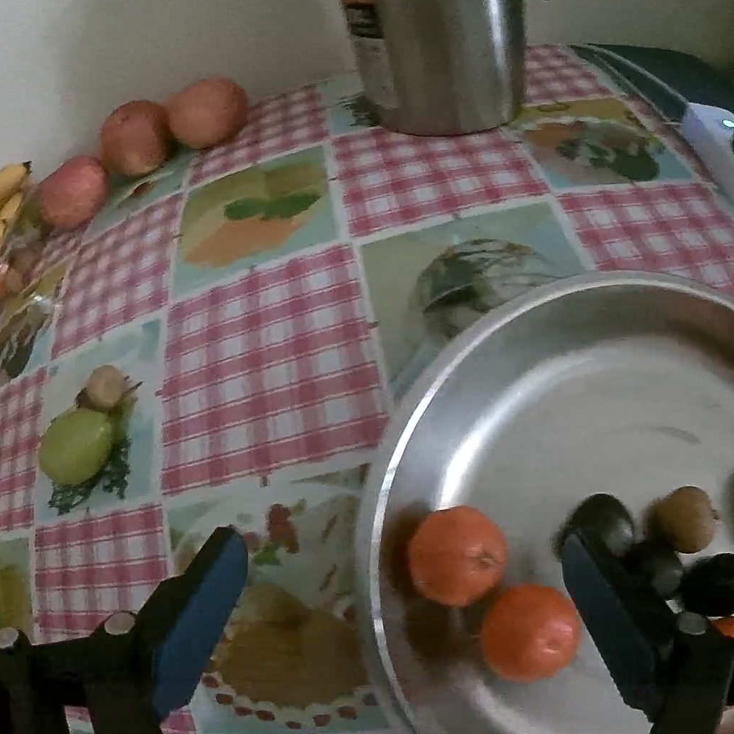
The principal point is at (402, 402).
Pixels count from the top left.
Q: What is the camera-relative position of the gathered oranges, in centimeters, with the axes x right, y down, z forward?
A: (1.8, 4.7, 13.9)
